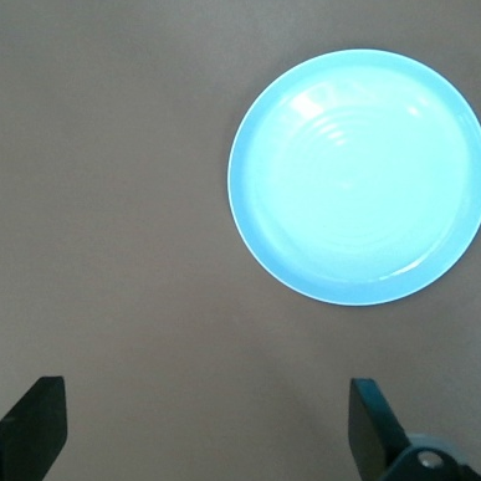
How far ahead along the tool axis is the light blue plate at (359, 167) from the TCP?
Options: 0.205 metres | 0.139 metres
0.205 metres
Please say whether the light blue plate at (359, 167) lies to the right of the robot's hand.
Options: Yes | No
Yes
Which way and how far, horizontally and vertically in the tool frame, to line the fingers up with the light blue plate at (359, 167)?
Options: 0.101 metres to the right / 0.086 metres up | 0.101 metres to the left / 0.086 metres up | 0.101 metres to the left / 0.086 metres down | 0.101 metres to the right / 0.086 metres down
0.101 metres to the right / 0.086 metres up
